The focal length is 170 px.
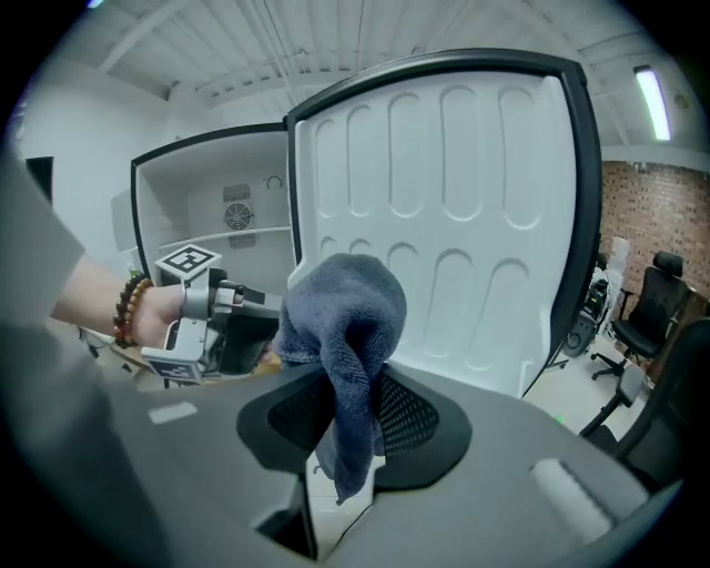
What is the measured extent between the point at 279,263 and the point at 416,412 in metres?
0.566

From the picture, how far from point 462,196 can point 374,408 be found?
196 mm

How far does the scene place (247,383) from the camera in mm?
61

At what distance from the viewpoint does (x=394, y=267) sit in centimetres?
21.2

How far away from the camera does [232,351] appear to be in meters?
0.166

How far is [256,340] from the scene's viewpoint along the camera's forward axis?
184mm

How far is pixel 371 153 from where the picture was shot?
7.02 inches

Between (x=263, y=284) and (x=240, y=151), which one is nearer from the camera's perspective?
(x=240, y=151)

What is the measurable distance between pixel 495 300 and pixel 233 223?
63.6 centimetres

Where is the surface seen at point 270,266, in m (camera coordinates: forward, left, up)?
(0.521, 0.305, 0.045)

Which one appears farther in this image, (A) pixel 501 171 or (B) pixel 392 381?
(A) pixel 501 171

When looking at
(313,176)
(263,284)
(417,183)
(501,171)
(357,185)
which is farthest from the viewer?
(263,284)

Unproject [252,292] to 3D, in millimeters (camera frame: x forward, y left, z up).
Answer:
(188, 135, -15)

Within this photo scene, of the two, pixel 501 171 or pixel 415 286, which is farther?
pixel 415 286

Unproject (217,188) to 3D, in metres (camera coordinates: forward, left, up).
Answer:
(0.384, 0.440, 0.284)

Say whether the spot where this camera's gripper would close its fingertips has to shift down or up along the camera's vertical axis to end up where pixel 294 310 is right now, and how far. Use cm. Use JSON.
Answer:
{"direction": "up", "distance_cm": 3.5}

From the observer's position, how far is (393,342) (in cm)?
9.1

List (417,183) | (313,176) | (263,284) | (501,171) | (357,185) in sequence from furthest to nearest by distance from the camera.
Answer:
(263,284)
(313,176)
(357,185)
(417,183)
(501,171)

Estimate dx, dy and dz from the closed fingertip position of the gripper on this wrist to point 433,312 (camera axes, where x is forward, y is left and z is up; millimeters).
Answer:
(94, -98, 12)

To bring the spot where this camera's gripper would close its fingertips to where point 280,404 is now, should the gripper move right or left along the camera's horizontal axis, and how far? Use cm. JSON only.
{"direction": "left", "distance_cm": 2.5}

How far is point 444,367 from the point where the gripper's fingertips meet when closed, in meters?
0.184

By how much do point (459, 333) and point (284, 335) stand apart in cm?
19.7

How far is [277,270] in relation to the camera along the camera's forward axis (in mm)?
532

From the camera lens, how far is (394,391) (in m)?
0.076

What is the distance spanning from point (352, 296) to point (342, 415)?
6.9 centimetres

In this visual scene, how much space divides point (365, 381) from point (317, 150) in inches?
11.66

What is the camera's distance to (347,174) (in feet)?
0.672
